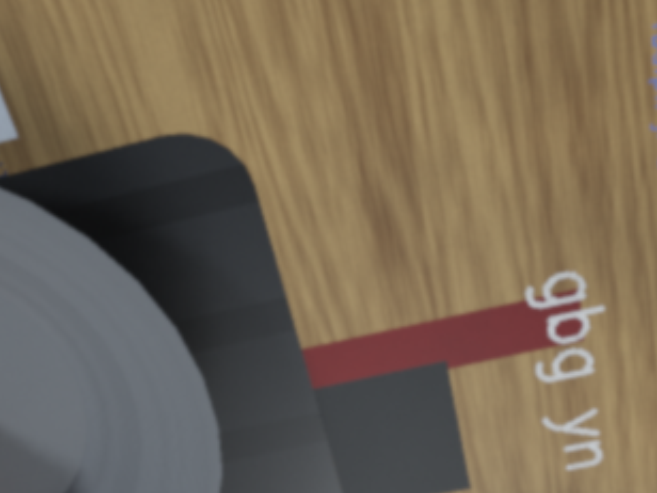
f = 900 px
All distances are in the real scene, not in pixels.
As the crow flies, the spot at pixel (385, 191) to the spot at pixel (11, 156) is 78mm.
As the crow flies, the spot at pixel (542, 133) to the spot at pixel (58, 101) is 99mm.
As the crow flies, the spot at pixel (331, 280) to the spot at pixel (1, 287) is 72mm.
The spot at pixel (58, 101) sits 179mm from the camera.
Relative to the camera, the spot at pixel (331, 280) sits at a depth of 202mm.
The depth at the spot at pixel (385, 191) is 194mm.
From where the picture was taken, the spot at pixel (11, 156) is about 183mm away.
